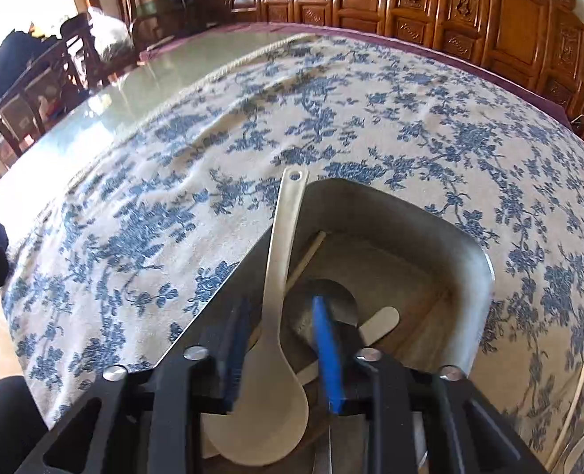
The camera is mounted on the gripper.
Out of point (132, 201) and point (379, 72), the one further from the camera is point (379, 72).
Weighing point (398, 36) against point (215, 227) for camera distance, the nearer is point (215, 227).
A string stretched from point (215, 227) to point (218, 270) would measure 0.039 m.
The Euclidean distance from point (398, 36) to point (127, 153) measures 1.183 m.
